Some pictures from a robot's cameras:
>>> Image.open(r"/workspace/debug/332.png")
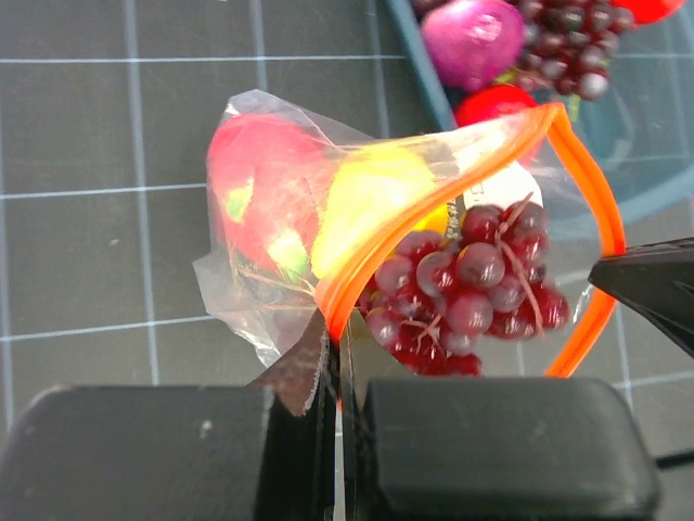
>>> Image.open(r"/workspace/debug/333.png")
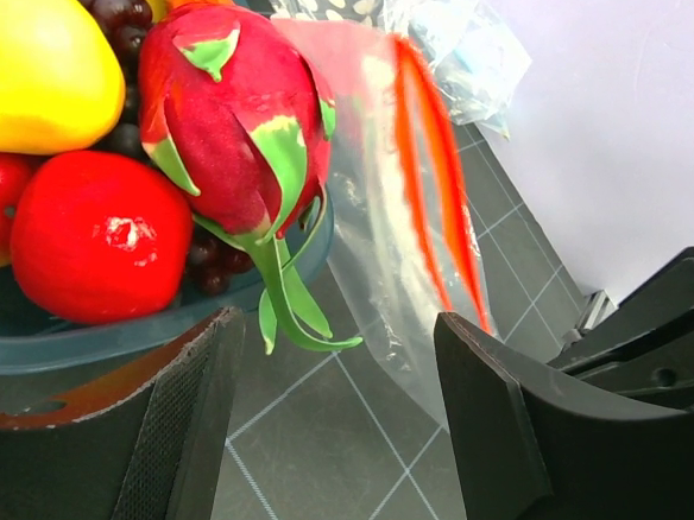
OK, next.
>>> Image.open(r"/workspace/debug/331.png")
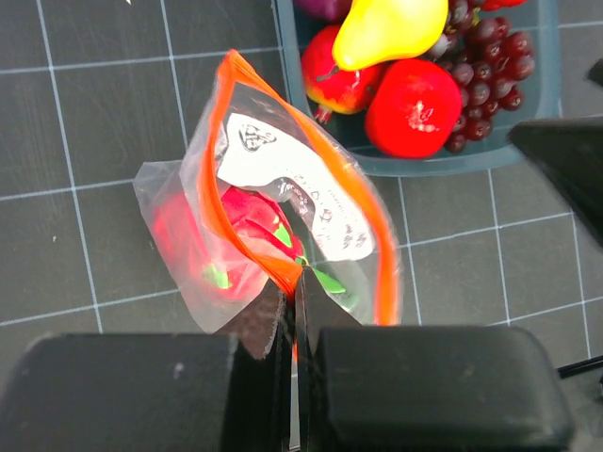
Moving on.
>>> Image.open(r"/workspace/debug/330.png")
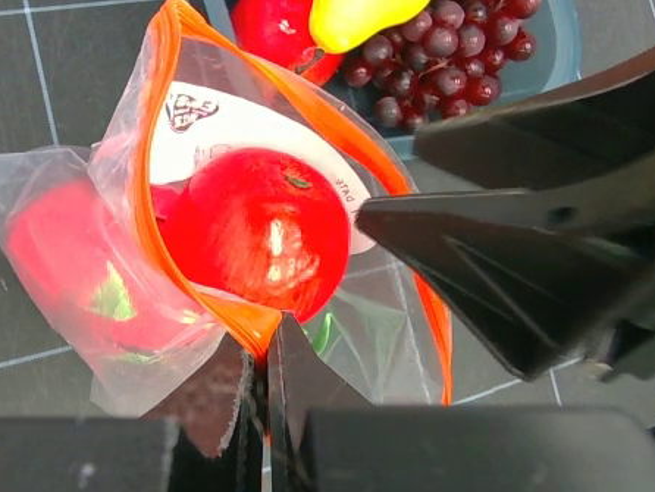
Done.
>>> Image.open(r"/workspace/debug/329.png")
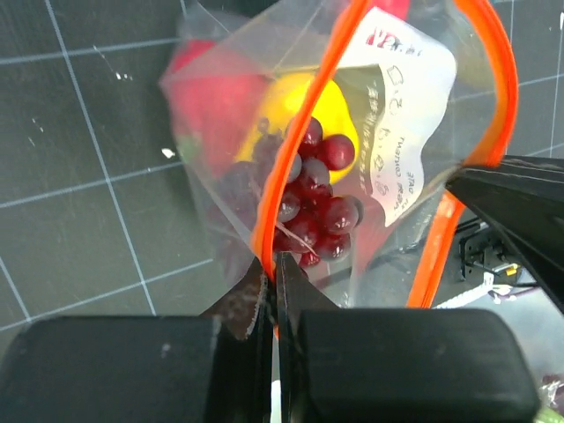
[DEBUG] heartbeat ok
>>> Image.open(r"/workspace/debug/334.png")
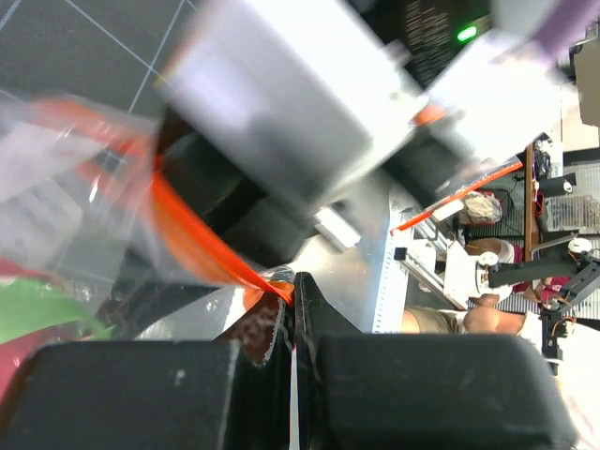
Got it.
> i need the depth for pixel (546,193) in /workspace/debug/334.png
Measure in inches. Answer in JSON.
{"answer_in": 123.9}
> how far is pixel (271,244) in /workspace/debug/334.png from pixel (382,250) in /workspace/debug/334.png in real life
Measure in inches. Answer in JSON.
{"answer_in": 26.3}
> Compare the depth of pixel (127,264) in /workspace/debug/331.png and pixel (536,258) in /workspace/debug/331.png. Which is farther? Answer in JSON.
{"answer": "pixel (536,258) in /workspace/debug/331.png"}
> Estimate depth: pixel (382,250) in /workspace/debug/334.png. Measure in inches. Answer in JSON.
{"answer_in": 30.0}
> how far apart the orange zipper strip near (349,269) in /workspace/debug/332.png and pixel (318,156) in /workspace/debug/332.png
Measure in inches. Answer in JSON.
{"answer_in": 6.3}
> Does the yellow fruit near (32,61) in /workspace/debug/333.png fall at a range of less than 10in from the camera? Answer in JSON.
{"answer": true}
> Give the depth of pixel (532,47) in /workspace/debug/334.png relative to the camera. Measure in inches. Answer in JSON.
{"answer_in": 4.8}
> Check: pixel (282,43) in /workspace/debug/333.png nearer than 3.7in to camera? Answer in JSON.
{"answer": false}
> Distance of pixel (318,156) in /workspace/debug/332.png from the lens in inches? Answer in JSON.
{"answer_in": 10.5}
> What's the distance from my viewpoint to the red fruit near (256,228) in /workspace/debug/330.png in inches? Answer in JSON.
{"answer_in": 8.5}
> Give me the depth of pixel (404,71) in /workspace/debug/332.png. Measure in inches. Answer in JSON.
{"answer_in": 15.2}
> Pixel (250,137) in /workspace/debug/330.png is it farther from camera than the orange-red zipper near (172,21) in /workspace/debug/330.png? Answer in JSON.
{"answer": true}
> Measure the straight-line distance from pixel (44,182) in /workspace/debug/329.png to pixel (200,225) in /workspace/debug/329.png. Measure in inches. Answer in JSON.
{"answer_in": 5.6}
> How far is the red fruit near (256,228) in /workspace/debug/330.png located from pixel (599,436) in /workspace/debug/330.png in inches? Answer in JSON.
{"answer_in": 7.4}
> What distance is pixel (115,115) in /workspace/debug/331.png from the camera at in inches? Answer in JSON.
{"answer_in": 13.2}
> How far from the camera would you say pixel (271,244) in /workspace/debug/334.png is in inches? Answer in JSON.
{"answer_in": 4.8}
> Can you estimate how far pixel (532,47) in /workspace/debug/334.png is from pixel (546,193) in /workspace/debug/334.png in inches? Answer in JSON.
{"answer_in": 143.9}
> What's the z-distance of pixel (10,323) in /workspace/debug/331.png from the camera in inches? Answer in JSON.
{"answer_in": 12.6}
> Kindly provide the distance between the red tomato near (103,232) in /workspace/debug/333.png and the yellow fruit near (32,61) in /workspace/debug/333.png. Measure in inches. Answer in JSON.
{"answer_in": 2.6}
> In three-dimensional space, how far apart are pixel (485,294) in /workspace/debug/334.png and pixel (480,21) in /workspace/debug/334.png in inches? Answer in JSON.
{"answer_in": 40.6}
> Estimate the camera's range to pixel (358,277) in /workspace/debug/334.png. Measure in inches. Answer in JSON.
{"answer_in": 27.0}
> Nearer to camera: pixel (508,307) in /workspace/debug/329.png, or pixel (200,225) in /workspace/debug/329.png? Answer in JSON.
{"answer": "pixel (200,225) in /workspace/debug/329.png"}
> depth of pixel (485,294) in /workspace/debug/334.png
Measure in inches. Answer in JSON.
{"answer_in": 39.9}
